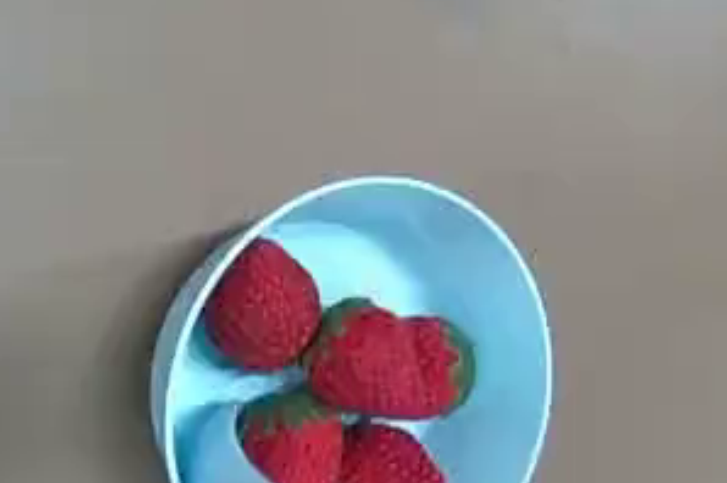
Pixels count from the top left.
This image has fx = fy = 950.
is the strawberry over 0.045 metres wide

Nope.

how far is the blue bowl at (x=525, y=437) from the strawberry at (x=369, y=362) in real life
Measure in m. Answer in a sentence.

The segment joining the strawberry and the blue bowl has a length of 0.060 metres.

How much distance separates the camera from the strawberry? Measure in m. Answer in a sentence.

Seen from the camera, the strawberry lies at a depth of 0.256 metres.

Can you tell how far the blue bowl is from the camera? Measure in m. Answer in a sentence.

The blue bowl has a depth from the camera of 0.287 metres.

